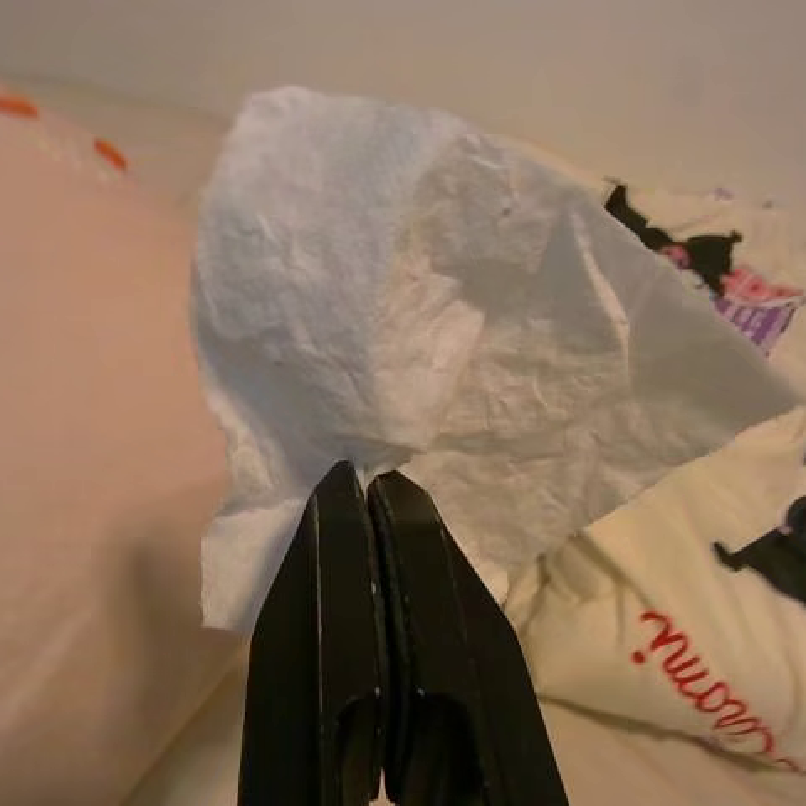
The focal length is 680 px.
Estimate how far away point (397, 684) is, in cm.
7.0
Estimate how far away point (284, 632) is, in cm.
7.4
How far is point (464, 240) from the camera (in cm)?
10.6
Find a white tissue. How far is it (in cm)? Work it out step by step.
Pixel: (423, 306)
Endpoints: (200, 361), (746, 342)
Span in pixels = √((746 − 200)² + (361 − 342)²) = 546 px
Physical span ≈ 8.7 cm
Distance = focal length × physical span ÷ span in pixels = 680 × 8.7 ÷ 546 = 10.8 cm
